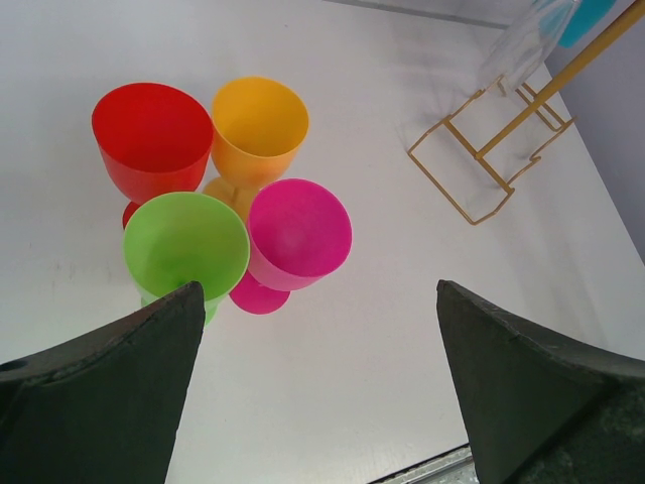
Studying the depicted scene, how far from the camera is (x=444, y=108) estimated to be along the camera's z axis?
2.194 feet

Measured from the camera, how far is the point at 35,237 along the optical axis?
1.259ft

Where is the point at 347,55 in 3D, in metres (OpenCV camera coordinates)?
(0.035, -0.302, 0.631)

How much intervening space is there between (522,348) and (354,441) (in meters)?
0.386

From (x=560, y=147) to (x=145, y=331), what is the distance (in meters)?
0.844

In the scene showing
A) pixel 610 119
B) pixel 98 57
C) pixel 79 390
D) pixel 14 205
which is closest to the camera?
pixel 79 390

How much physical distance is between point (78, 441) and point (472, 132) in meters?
0.706

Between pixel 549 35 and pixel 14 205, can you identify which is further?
pixel 549 35

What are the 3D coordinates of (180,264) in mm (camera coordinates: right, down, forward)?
(-130, 20, 352)

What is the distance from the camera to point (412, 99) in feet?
2.127

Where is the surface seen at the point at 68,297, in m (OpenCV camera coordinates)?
(-0.249, 0.053, 0.375)

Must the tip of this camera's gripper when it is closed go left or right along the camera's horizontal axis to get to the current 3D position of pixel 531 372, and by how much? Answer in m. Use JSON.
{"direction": "right", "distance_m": 0.046}

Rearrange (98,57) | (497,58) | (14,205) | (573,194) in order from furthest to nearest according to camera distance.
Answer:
(573,194), (497,58), (98,57), (14,205)

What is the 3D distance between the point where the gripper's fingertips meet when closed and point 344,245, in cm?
17.1

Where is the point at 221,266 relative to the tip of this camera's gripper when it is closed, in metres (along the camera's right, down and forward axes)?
(-0.085, 0.001, 0.178)

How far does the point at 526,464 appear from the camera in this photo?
0.085 metres

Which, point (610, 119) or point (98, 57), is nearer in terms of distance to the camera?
point (98, 57)

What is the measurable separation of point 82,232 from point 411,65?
0.573m

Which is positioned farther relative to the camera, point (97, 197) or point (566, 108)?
point (566, 108)

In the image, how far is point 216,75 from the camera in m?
0.529

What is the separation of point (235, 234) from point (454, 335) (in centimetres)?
20.2

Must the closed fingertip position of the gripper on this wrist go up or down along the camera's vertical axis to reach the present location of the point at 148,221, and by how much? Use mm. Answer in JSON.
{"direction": "up", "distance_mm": 34}

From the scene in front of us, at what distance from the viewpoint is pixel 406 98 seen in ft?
2.114

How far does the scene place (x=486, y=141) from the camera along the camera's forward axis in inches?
26.57

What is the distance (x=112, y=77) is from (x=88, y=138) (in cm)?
9.3

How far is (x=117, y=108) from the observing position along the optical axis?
0.983ft

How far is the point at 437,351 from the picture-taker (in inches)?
19.54
